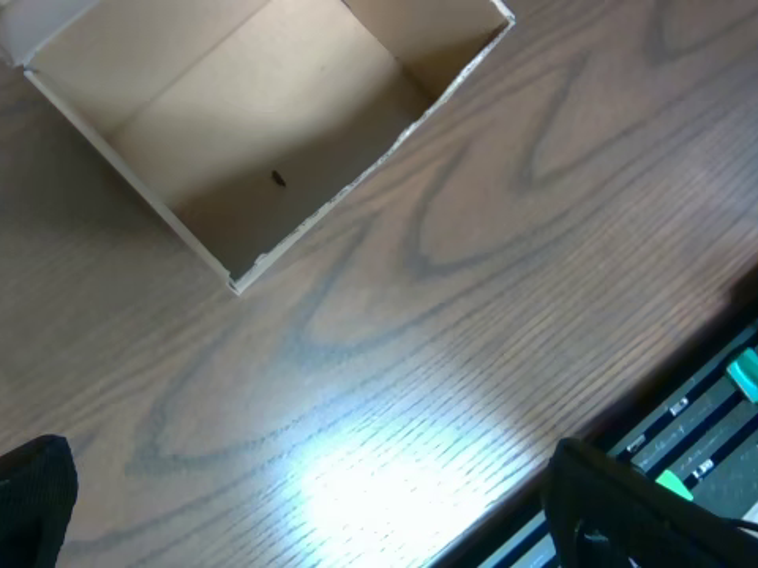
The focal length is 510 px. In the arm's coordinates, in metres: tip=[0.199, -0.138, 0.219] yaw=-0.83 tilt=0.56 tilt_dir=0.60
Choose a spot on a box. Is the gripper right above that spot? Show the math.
Box: pixel (247, 101)
Going straight down, the gripper lands at: (270, 374)
Gap right in the image ≈ -0.019 m
Gap up in the image ≈ 0.177 m
Image right, in the arm's axes = (cos(yaw), sin(yaw)) = (cos(-0.83), sin(-0.83)) = (0.675, -0.738)
Image up, in the arm's axes = (-sin(yaw), cos(yaw)) = (0.738, 0.675)
Move = gap right * image right + gap up * image up = -0.019 * (0.675, -0.738) + 0.177 * (0.738, 0.675) = (0.118, 0.133) m
New position = tip + move = (0.199, -0.138) + (0.118, 0.133) = (0.317, -0.005) m
Distance to move = sqrt(0.118^2 + 0.133^2) = 0.178 m
Lined up (within 0.02 m)? 0.178 >= 0.02, so no
